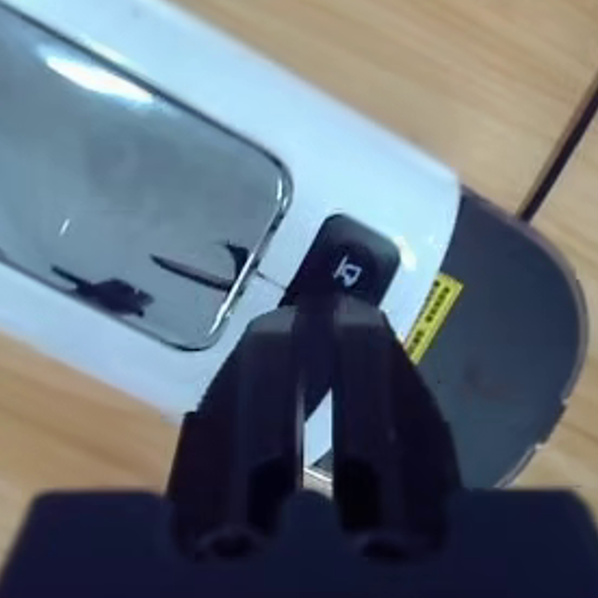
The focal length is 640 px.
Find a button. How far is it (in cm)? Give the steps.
Location: (349, 258)
Opposite edges: (305, 255), (383, 298)
Apparent size = √((383 - 305)² + (298 - 255)²) = 89 px
Real size ≈ 2.0 cm
Distance = focal length · real size / apparent size = 640 · 2.0 / 89 = 14.4 cm
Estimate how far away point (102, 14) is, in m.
0.145
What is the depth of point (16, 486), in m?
0.374
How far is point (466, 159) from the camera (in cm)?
36.2
